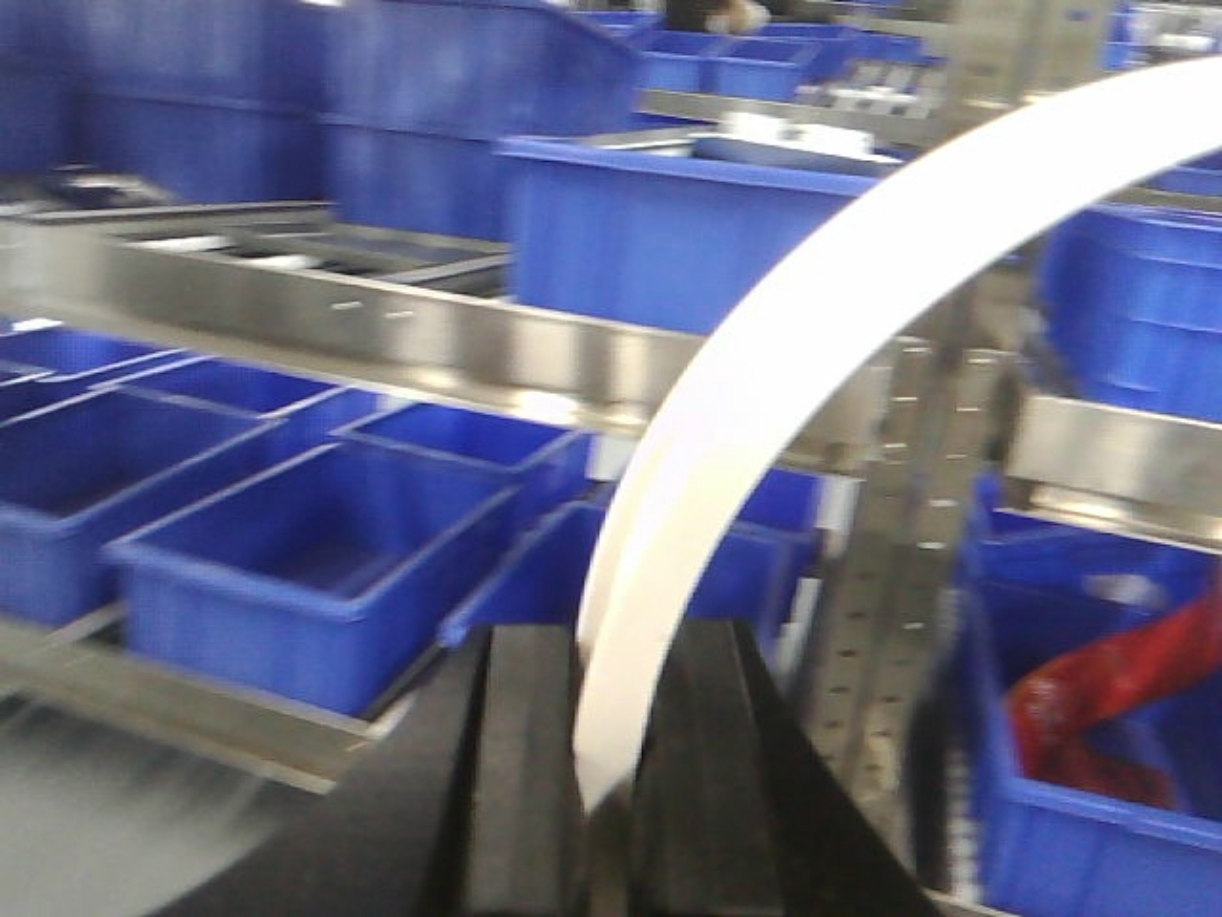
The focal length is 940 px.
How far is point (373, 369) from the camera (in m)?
1.018
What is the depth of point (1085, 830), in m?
0.968
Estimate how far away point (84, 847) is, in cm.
122.0
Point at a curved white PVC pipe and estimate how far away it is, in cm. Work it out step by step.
Pixel: (802, 327)
Endpoints: (580, 649), (1122, 73)
Span in pixels = sqrt((1122 - 580)^2 + (649 - 73)^2) = 791 px
True span: about 7.7 cm
Depth = focal length * true span / span in pixels = 940 * 7.7 / 791 = 9.2 cm
